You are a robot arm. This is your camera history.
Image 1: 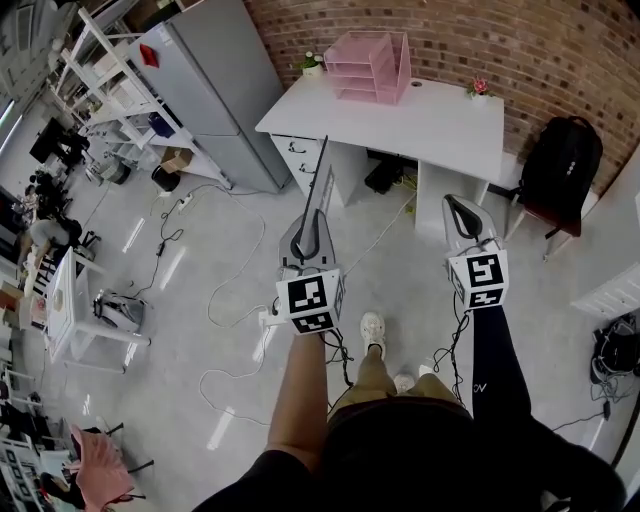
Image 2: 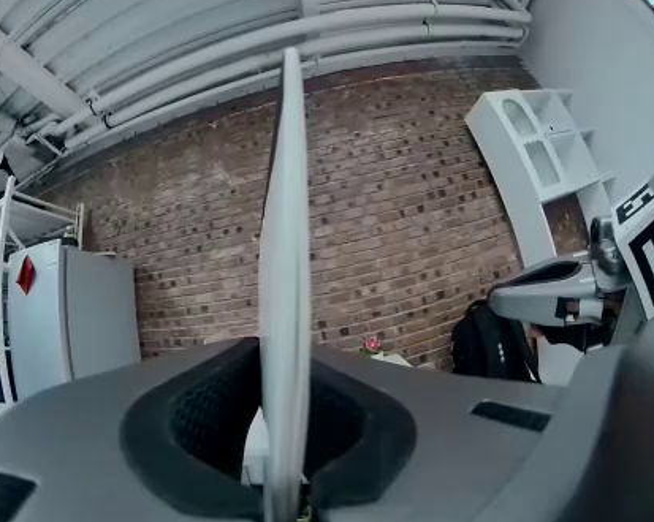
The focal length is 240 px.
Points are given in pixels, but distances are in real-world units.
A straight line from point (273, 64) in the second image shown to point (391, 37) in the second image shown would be 804 mm long.
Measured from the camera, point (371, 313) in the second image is 1271 mm away.
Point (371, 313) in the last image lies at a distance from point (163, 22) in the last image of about 2173 mm.
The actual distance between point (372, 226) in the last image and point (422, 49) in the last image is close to 1393 mm.
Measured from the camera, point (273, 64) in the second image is 1144 mm away.
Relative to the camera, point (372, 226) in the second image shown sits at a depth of 1310 mm.
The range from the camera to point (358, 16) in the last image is 959 mm.
